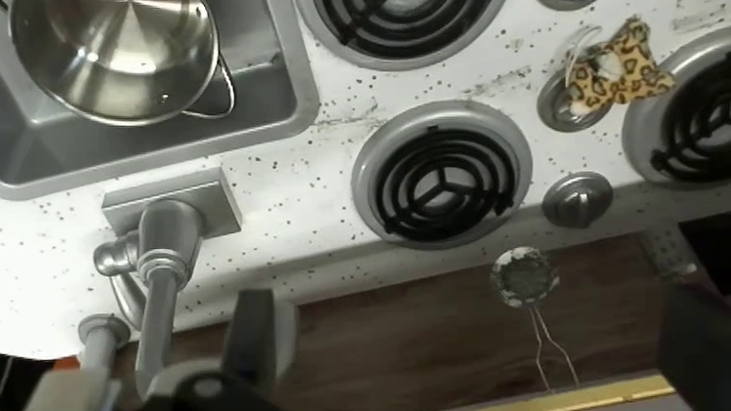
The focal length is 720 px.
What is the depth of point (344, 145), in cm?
51.3
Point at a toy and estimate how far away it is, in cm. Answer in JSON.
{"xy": [620, 69], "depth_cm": 48.0}
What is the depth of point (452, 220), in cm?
54.8
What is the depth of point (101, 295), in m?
0.605
